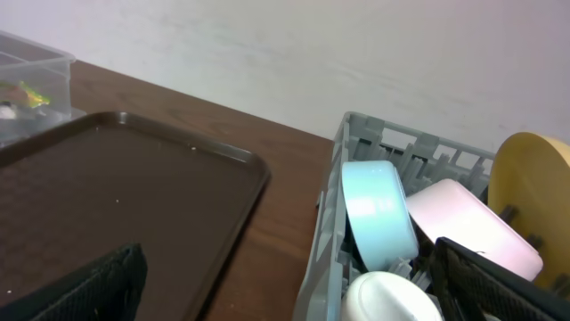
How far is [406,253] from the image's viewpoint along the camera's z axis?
247mm

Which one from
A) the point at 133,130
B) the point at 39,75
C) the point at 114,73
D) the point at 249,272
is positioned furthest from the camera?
the point at 114,73

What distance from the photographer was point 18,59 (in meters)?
0.424

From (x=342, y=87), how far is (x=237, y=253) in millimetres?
385

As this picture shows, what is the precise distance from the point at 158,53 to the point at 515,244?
2.169 ft

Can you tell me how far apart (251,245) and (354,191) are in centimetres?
13.1

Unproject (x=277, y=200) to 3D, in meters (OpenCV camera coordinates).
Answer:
(-0.007, 0.056, 0.395)

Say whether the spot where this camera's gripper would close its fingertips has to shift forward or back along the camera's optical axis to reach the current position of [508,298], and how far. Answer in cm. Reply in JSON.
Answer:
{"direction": "back", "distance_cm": 3.3}

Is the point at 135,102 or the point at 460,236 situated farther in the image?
the point at 135,102

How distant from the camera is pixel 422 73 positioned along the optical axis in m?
0.516

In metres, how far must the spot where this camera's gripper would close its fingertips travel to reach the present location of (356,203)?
0.173

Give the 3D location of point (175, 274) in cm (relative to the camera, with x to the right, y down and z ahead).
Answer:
(-9.8, 10.5, 26.3)

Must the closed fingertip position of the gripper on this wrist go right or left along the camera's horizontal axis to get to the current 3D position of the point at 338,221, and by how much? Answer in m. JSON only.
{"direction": "right", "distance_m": 0.043}

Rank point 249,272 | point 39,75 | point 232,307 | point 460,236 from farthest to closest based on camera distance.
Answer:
point 39,75, point 249,272, point 232,307, point 460,236

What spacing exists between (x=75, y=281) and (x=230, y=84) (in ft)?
1.879

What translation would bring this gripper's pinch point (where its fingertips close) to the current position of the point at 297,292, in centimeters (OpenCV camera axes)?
(1.5, 9.4, 18.3)

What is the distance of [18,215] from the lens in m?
0.279

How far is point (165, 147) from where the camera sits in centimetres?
43.7

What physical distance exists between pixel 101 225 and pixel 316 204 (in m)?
0.256

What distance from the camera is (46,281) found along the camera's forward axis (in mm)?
232

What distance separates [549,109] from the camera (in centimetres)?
49.6

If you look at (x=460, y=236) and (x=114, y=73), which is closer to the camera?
(x=460, y=236)

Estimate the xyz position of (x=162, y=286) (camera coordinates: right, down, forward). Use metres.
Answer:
(-0.105, 0.111, 0.251)

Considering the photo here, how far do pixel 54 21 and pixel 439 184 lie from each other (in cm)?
82.5

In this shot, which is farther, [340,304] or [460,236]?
[460,236]

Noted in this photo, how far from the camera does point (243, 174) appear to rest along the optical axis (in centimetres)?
42.1

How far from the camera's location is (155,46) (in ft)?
2.005
